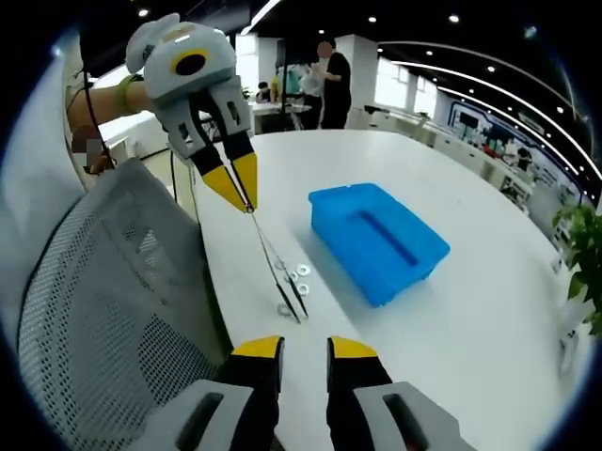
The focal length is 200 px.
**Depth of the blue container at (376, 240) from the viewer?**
The blue container at (376, 240) sits about 27.6 cm away.

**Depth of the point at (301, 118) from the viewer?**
The point at (301, 118) sits about 213.1 cm away.

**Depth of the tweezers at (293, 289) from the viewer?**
The tweezers at (293, 289) sits about 21.2 cm away.

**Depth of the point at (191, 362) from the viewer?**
The point at (191, 362) sits about 15.7 cm away.

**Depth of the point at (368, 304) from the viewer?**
The point at (368, 304) sits about 20.3 cm away.

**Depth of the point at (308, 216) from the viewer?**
The point at (308, 216) sits about 31.5 cm away.

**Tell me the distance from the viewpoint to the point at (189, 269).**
Roughly 22.9 cm from the viewpoint.

